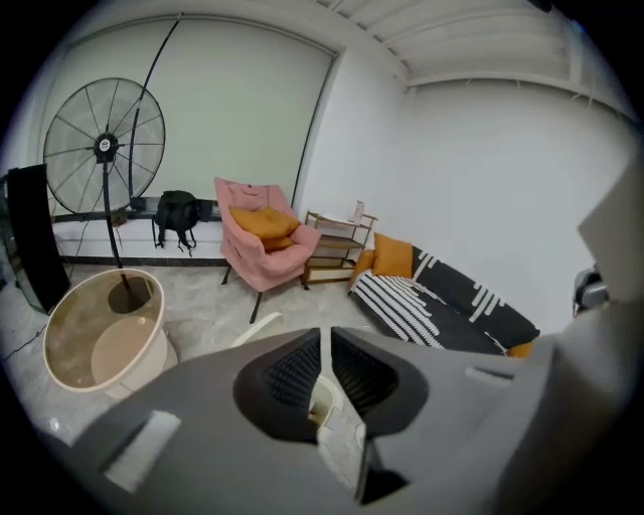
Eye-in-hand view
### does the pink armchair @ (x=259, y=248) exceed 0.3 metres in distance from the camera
Yes.

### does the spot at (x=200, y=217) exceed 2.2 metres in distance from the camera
No.

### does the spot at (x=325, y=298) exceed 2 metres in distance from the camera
No.

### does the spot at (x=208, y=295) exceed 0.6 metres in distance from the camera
Yes.

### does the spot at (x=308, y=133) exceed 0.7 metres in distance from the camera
Yes.

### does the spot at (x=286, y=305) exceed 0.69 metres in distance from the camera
Yes.

